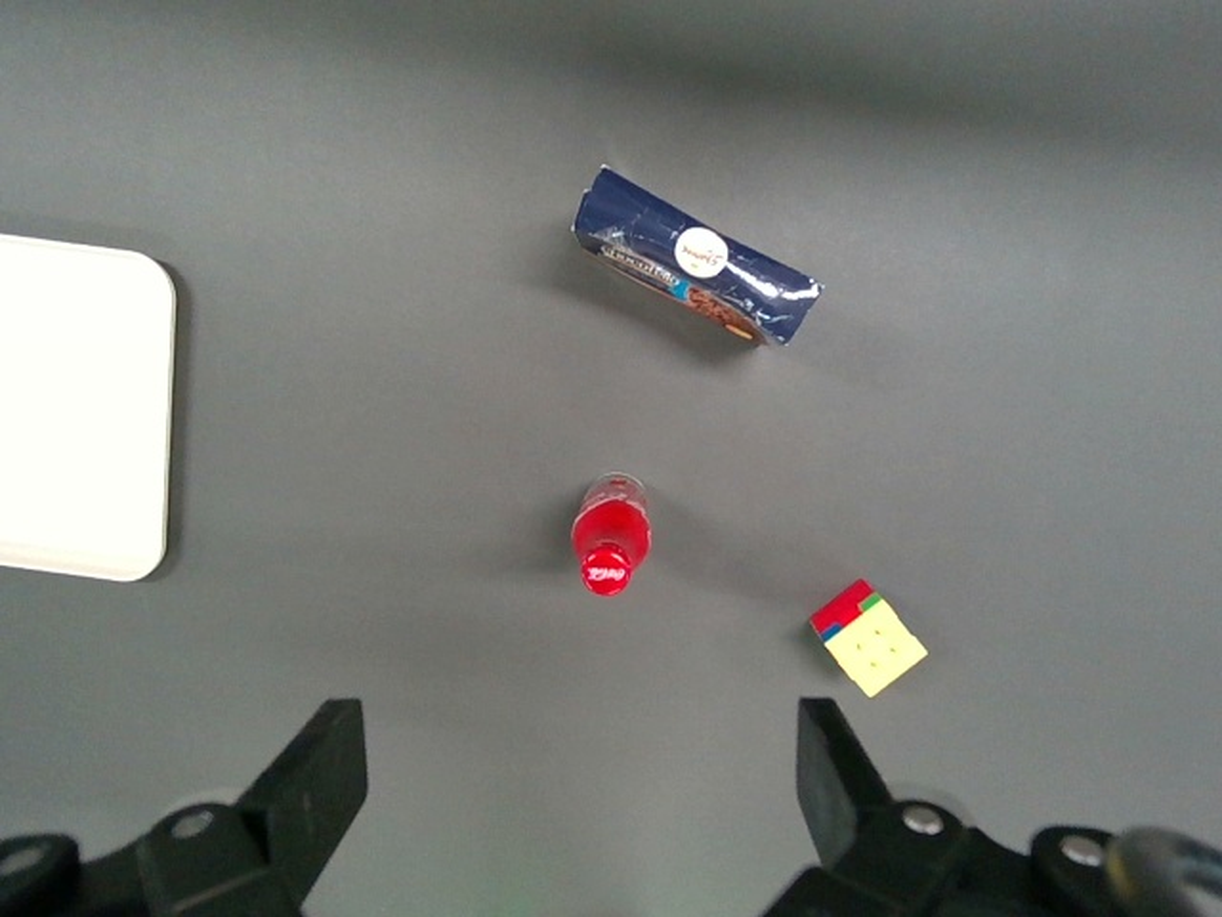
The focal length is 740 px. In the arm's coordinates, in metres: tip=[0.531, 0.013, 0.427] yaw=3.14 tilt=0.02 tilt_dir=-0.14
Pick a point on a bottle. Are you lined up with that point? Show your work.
Bottle: pixel (613, 520)
Going straight down, the gripper lands at: (620, 457)
Error right in the picture ≈ -0.002 m
Error up in the picture ≈ -0.022 m
Picture right, in the arm's axes = (cos(yaw), sin(yaw)) = (cos(3.14), sin(3.14)) = (-1.000, 0.002)
Picture up, in the arm's axes = (-sin(yaw), cos(yaw)) = (-0.002, -1.000)
Move = error right × picture right + error up × picture up = -0.002 × (-1.000, 0.002) + (-0.022) × (-0.002, -1.000) = (0.002, 0.022) m
Goal = tip + move = (0.531, 0.013) + (0.002, 0.022) = (0.533, 0.035) m
Length of the move = √(0.002² + 0.022²) = 0.022 m
Lined up (within 0.02 m)? 0.022 ≥ 0.02, so no
